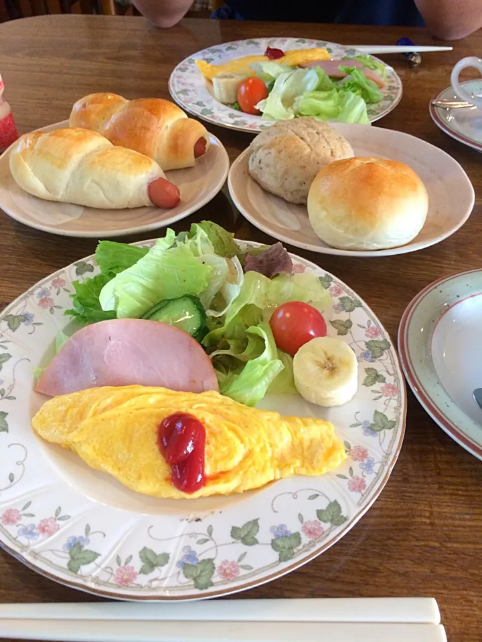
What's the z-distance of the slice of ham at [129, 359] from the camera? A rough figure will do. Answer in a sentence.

The distance from the camera to the slice of ham at [129, 359] is 450 mm.

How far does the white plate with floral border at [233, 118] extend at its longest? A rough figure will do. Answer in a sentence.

The true length of the white plate with floral border at [233, 118], not its pixel size, is 234 mm.

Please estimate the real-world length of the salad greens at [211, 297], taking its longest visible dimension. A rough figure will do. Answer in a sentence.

The physical length of the salad greens at [211, 297] comes to roughly 154 mm.

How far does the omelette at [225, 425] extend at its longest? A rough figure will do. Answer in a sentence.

The true length of the omelette at [225, 425], not its pixel size, is 179 mm.

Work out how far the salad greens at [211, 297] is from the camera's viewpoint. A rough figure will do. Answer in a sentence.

In camera coordinates, the salad greens at [211, 297] has a depth of 493 mm.

